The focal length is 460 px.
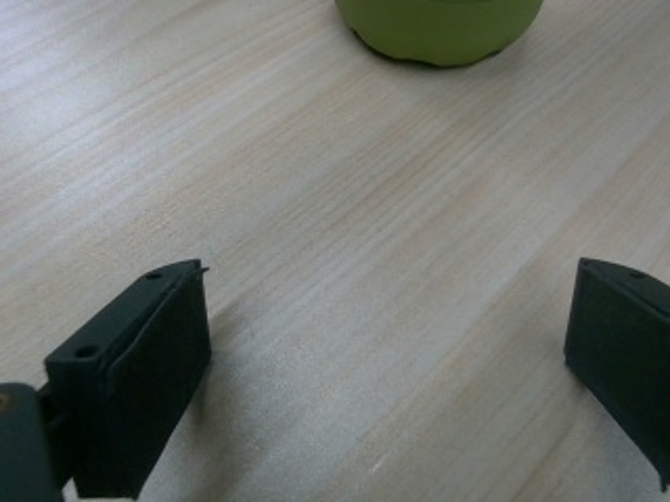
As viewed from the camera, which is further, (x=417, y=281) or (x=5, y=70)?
(x=5, y=70)

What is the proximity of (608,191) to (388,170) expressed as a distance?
0.201ft

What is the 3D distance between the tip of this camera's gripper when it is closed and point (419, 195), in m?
0.03

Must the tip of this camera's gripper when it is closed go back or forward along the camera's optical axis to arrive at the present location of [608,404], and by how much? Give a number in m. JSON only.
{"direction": "back", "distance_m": 0.036}

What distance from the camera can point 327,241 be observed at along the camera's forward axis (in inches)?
4.64

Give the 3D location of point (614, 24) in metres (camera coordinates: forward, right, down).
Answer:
(0.158, 0.100, -0.082)

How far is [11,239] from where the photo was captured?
121 mm

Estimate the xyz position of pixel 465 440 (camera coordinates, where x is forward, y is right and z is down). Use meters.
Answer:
(0.094, 0.027, 0.040)

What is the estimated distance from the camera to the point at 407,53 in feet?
0.47

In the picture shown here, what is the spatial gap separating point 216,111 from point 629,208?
122 millimetres

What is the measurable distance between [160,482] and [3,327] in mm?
54

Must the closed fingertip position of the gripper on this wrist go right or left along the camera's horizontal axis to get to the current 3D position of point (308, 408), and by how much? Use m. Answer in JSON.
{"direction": "left", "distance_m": 0.019}

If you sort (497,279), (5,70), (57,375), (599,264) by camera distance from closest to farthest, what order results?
(57,375) < (599,264) < (497,279) < (5,70)

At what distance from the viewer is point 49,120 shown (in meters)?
0.14

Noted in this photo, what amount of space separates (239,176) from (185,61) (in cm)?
5.4

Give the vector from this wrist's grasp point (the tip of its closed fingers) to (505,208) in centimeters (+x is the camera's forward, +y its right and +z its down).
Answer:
(0.8, 3.2, -1.9)

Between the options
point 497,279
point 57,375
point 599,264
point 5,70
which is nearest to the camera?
point 57,375

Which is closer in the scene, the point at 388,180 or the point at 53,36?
the point at 388,180

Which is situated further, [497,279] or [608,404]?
[497,279]

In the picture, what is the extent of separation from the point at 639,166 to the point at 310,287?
0.330 feet

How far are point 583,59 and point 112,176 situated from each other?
0.505ft

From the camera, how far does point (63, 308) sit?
0.11m

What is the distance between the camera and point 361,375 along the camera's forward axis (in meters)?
0.10

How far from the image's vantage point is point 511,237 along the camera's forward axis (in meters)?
0.12

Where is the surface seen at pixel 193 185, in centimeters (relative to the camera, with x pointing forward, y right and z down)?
(12.7, -3.9, -1.8)

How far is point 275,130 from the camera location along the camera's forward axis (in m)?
0.14

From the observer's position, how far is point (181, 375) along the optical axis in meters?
0.08
